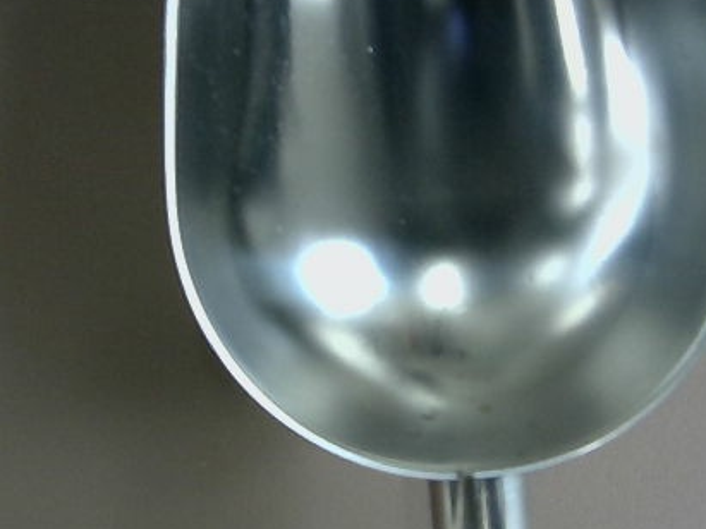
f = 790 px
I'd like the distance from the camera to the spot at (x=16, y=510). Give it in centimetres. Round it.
20 cm

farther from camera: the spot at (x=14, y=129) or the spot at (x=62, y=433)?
the spot at (x=62, y=433)

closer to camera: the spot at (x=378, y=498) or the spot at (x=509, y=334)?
the spot at (x=509, y=334)

